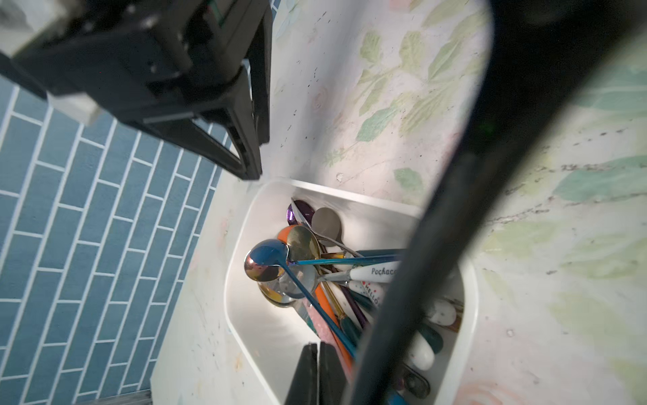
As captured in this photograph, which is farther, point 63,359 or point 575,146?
point 63,359

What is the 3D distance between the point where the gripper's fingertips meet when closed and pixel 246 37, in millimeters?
125

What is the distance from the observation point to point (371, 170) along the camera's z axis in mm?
238

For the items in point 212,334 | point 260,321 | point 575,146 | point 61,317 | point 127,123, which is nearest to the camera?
point 127,123

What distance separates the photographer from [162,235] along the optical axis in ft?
1.814

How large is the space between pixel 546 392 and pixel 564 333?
1.23 inches

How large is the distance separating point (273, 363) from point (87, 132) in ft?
1.759

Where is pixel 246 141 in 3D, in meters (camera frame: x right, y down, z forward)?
(-0.041, -0.041, 0.133)

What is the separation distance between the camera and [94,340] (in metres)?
0.515

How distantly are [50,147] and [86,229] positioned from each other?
0.153 meters

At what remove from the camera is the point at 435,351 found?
0.512 feet

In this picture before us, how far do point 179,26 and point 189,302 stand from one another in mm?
555

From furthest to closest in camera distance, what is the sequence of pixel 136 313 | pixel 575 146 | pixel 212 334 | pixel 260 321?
1. pixel 136 313
2. pixel 212 334
3. pixel 260 321
4. pixel 575 146

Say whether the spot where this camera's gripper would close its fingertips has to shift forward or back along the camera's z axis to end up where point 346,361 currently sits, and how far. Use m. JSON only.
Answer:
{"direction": "forward", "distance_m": 0.085}

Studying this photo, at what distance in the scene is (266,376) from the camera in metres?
0.192

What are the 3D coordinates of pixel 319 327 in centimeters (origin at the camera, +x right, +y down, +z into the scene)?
(0.3, 9.5, 20.8)

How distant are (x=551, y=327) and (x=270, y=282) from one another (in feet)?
0.703

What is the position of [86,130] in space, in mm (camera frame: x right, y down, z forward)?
(-441, -154, 434)

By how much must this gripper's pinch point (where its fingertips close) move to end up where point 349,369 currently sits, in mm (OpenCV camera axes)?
(26, 61, 81)

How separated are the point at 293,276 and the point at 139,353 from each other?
24.77 inches

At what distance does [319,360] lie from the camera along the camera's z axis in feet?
0.261

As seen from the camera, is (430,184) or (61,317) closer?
(430,184)

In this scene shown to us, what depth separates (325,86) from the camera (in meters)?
0.330

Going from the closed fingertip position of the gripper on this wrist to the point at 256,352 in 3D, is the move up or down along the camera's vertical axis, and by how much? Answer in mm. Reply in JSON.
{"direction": "down", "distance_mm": 72}

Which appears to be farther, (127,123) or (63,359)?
(63,359)

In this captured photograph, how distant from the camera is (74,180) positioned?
0.439 meters

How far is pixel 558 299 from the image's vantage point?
0.128 m
